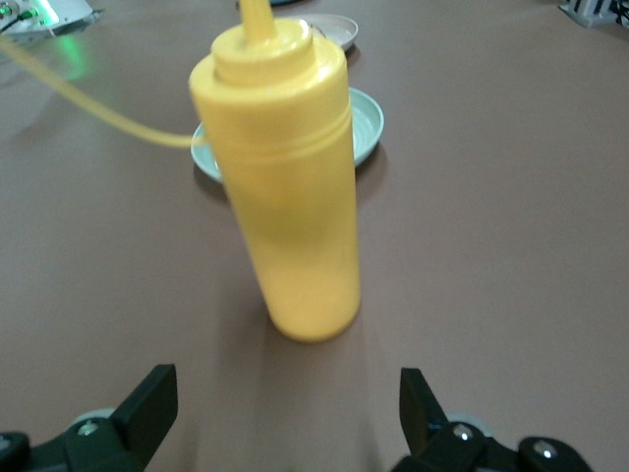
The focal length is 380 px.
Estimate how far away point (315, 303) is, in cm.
21.3
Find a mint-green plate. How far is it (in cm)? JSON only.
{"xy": [368, 117], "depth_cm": 40.5}
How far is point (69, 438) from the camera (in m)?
0.10
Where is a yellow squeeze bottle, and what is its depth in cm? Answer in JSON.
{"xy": [269, 90], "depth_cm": 12.9}
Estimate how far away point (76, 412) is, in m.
0.23
